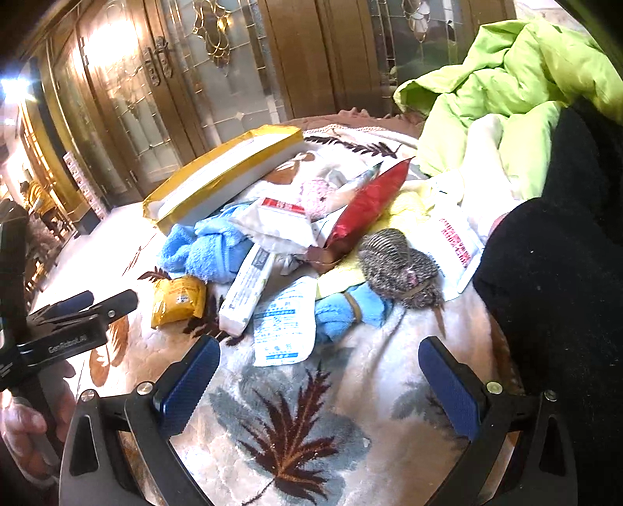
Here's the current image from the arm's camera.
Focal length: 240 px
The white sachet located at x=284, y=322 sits 18.1cm from the camera.
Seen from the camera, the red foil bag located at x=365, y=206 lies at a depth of 20.4cm.
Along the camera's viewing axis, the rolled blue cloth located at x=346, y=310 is 18.2cm out.
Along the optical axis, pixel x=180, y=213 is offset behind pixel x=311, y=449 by 15.4cm.
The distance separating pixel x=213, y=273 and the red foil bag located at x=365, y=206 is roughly 15.9cm.
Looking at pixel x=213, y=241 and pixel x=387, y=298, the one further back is pixel x=213, y=241.
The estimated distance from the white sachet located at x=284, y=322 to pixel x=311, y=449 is 10.1cm.
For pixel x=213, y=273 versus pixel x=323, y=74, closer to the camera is pixel x=213, y=273.
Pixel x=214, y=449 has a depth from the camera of 14.3cm.
